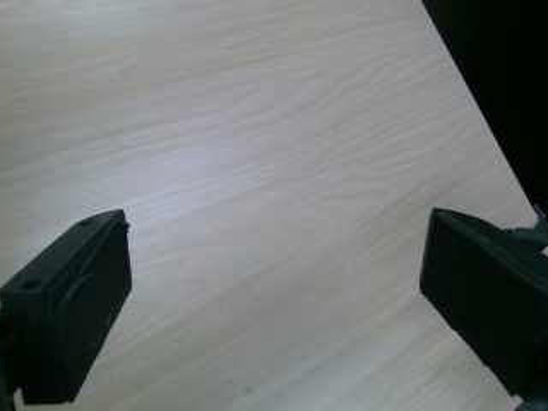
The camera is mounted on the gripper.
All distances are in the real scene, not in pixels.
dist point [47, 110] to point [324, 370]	29.5 centimetres
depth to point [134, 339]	25.1 centimetres
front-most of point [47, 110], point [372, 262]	point [47, 110]
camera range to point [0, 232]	23.0 centimetres
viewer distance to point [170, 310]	26.6 centimetres
